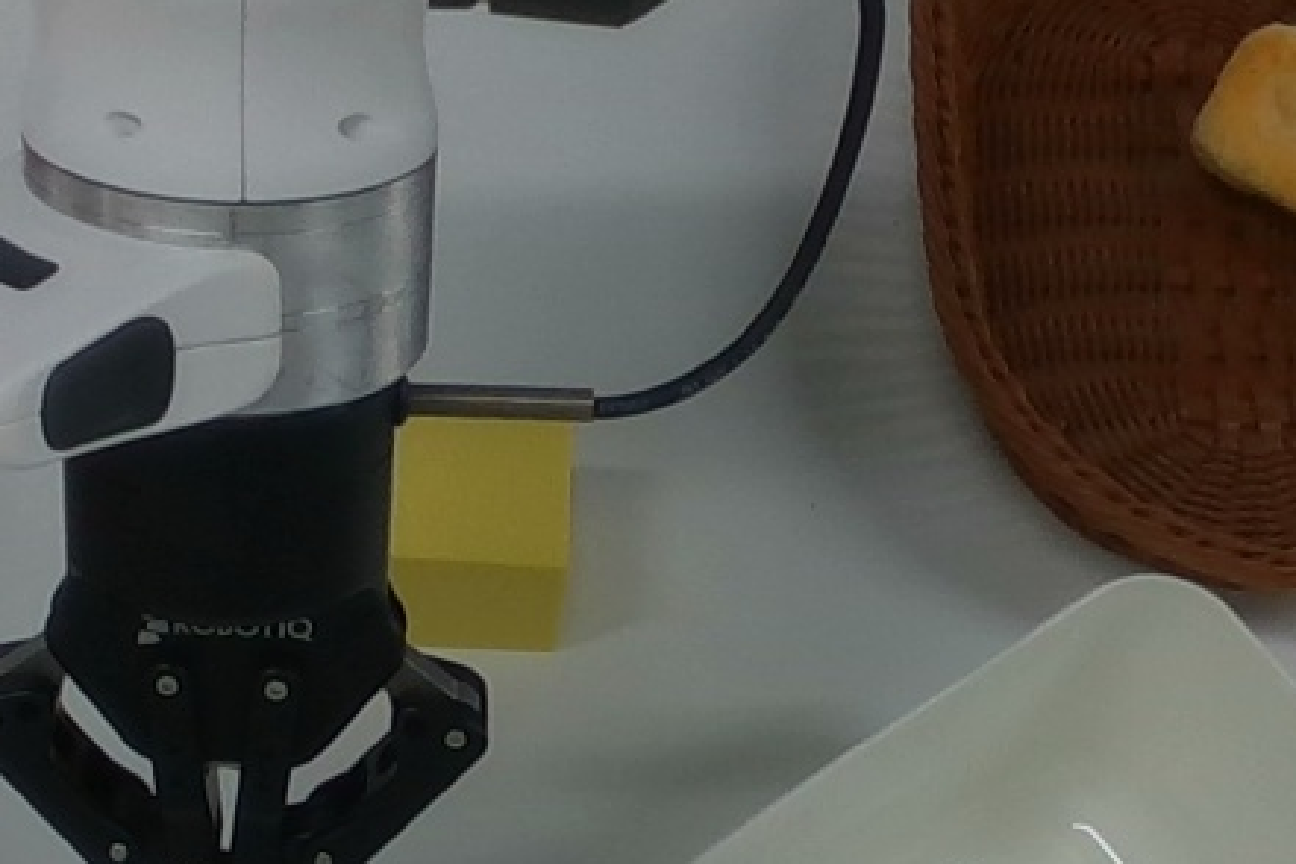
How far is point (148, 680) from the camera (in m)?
0.602
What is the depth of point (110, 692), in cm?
61.3
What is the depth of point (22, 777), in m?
0.624
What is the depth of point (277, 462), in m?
0.555
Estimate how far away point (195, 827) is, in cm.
63.2
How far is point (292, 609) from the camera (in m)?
0.576
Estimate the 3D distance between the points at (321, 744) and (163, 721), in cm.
3.9
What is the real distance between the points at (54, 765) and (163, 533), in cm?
8.5
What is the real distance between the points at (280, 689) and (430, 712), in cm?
4.0
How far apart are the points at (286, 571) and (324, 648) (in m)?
0.040
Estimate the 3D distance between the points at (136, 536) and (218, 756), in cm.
7.5
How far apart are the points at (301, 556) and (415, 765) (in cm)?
7.4
